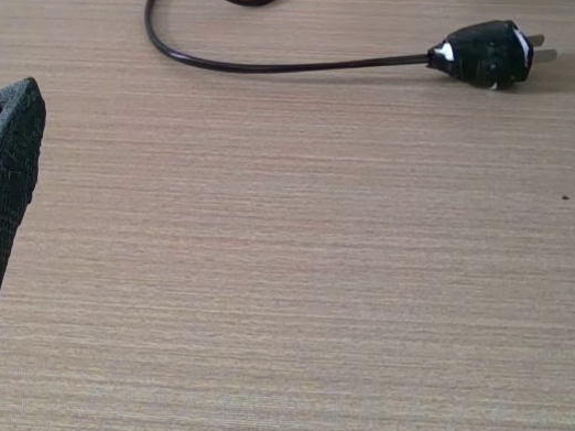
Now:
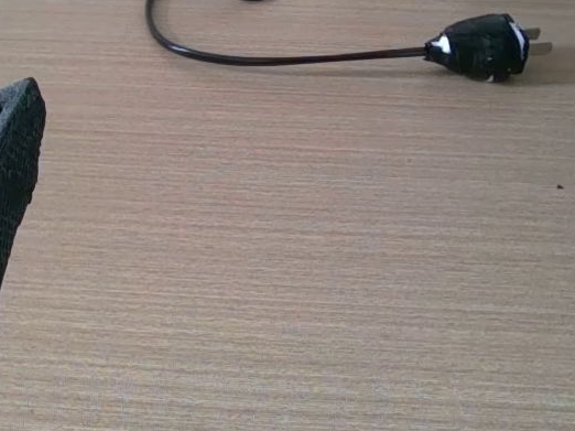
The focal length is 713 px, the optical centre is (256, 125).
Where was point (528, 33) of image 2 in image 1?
[532, 40]
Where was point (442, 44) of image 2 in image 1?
[445, 51]
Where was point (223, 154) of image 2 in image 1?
[223, 164]
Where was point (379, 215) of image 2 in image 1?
[382, 226]
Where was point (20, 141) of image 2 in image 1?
on the gripper
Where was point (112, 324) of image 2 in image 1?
[111, 339]
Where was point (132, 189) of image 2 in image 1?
[131, 199]
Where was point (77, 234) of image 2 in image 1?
[76, 246]
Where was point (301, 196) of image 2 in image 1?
[302, 207]
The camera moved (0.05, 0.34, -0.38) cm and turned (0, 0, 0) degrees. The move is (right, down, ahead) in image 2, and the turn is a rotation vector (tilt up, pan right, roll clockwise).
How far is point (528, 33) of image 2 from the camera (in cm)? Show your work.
Match in image 1: (532, 40)
Lens distortion: small
With the camera's turn undone = (532, 40) rotated by (0, 0, 0) degrees = (532, 40)
Parallax in y = 40 − 33 = 7 px, too small to triangulate
Depth ≈ 31.7 cm
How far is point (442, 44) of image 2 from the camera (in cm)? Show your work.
Match in image 1: (445, 51)
Lens distortion: small
With the camera's turn undone = (445, 51) rotated by (0, 0, 0) degrees = (445, 51)
Parallax in y = 51 − 44 = 7 px, too small to triangulate
Depth ≈ 30.6 cm
